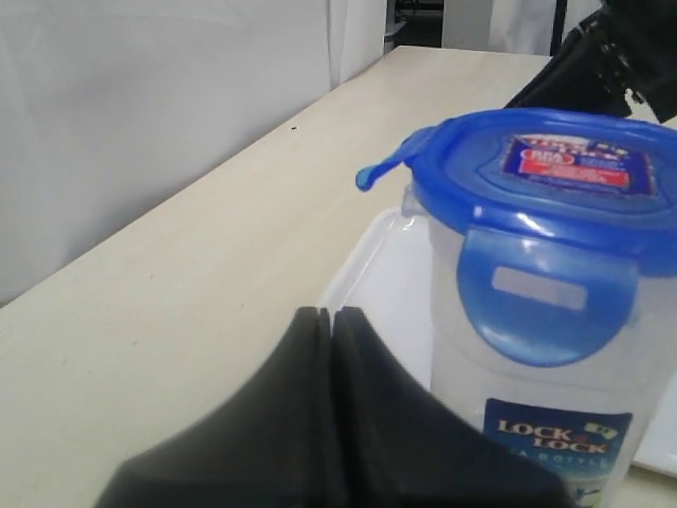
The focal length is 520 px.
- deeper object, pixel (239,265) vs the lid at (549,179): pixel (239,265)
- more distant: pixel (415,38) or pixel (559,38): pixel (415,38)
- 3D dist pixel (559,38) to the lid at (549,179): 0.965 m
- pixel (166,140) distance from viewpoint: 0.504 m
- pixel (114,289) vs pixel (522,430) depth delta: 0.239 m
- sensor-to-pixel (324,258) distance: 0.409 m
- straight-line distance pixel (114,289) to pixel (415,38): 3.342 m
